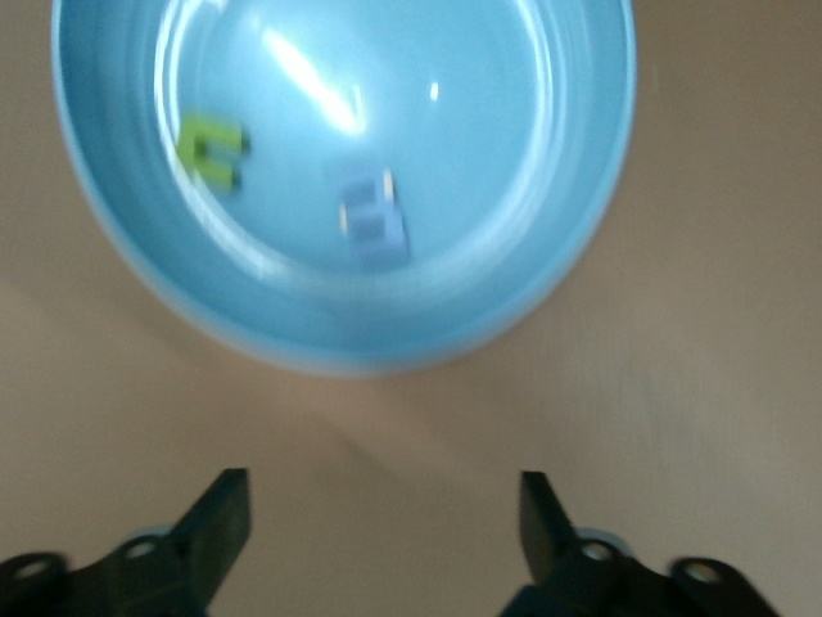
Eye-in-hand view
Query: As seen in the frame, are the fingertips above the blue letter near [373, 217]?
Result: no
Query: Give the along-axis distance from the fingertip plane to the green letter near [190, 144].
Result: 1.4in
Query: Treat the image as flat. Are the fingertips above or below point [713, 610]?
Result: above
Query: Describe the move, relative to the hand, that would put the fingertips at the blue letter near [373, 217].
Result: 0.3in to the left, then 3.8in up, then 1.8in forward
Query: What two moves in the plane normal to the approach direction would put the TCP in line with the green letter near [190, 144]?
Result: 3.0in to the left, then 4.9in up
